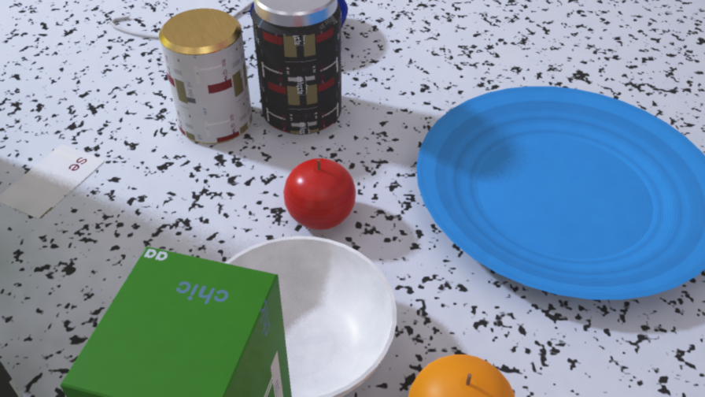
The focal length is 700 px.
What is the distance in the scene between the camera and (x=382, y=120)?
2.350 ft

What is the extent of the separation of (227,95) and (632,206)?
1.245 ft

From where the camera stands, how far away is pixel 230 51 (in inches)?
24.70

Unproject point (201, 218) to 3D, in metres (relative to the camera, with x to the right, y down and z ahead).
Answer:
(-0.133, 0.018, 0.620)

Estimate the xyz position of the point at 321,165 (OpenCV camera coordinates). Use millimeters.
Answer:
(-26, -27, 585)

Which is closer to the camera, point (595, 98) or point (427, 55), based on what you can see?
point (595, 98)

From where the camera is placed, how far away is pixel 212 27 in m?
0.635

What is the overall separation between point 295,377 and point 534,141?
0.340 m

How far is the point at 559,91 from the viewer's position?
2.347ft

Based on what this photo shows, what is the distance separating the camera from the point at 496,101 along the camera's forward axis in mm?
707

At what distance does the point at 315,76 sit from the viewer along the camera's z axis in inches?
25.53

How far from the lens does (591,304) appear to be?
1.825ft

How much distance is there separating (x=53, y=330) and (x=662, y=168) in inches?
21.39

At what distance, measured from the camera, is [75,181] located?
651mm

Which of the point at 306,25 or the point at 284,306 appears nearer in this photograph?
the point at 284,306

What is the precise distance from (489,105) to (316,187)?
0.744 feet

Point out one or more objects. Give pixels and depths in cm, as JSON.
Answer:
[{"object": "card", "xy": [49, 181], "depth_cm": 65.1}, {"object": "plate", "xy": [567, 191], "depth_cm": 63.9}, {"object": "can", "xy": [207, 74], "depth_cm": 62.8}]

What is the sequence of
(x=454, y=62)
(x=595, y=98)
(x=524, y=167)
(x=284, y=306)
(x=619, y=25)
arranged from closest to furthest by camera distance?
(x=284, y=306), (x=524, y=167), (x=595, y=98), (x=454, y=62), (x=619, y=25)
